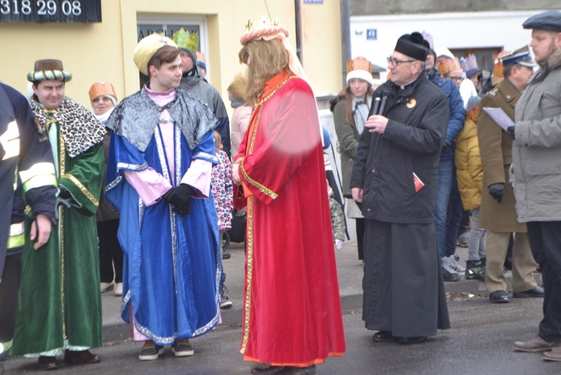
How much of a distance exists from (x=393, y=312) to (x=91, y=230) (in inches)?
86.0

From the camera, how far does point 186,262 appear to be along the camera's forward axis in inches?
373

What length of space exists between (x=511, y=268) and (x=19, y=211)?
8074 millimetres

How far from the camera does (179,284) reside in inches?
371

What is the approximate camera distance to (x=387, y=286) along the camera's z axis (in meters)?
9.75

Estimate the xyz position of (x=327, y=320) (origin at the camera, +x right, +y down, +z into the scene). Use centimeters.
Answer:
(28, 80, 825)

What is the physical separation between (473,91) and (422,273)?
722 cm

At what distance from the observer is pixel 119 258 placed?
13.0m

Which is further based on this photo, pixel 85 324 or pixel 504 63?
pixel 504 63

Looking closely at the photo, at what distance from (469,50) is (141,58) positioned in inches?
540

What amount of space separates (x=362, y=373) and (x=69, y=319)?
2057 millimetres

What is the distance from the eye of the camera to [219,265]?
9966mm

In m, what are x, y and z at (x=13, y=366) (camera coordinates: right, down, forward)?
(-1.84, 1.24, 9.48)

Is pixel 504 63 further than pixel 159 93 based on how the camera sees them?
Yes

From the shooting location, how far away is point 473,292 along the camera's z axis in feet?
43.5

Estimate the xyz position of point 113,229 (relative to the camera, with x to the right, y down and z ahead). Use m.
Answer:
(-1.59, 0.40, 13.08)

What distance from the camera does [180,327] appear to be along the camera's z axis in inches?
370

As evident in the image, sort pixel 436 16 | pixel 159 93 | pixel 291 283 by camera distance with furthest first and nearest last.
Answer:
pixel 436 16, pixel 159 93, pixel 291 283

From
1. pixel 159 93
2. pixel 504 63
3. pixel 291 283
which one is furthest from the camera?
pixel 504 63

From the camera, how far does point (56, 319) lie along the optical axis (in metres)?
9.07

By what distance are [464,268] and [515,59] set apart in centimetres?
358

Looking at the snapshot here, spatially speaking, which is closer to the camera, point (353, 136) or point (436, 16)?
point (353, 136)

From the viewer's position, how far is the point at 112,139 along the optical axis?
31.1 feet
